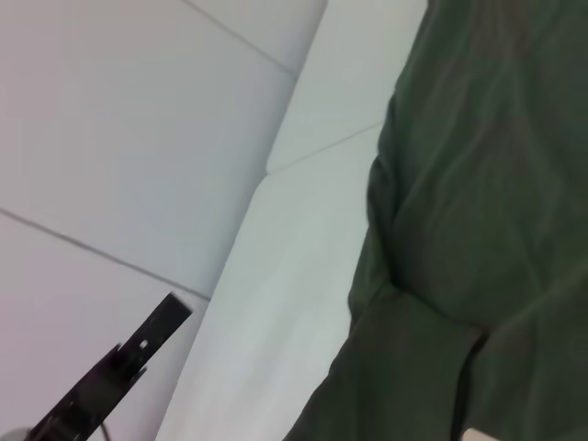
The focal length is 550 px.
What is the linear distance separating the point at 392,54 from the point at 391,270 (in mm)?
308

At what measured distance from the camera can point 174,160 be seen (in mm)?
822

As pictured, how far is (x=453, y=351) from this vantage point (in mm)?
331

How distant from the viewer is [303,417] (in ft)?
1.312

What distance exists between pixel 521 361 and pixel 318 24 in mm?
781

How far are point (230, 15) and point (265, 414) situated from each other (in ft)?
2.056

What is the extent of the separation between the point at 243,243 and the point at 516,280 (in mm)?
507

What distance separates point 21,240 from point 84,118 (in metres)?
0.183

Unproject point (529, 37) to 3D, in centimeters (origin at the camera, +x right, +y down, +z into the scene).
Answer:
(17.2, -13.9, 42.0)

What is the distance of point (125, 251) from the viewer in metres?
0.778

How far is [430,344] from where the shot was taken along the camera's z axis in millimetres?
348

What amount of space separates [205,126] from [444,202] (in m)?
0.518

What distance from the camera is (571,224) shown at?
12.23 inches

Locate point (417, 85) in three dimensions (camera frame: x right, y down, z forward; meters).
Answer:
(0.110, -0.129, 0.523)

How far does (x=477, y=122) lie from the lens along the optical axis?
1.397 feet

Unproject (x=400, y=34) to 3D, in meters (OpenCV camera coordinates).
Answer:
(0.114, -0.213, 0.632)

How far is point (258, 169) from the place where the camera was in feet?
2.888

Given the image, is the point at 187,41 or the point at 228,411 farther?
the point at 187,41

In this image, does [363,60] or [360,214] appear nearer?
[360,214]

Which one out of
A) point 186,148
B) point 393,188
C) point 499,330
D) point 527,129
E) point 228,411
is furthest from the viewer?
point 186,148

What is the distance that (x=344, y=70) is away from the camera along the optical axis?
740mm

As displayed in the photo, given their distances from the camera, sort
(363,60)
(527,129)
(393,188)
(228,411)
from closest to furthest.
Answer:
(527,129) → (393,188) → (228,411) → (363,60)

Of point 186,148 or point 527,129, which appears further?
point 186,148
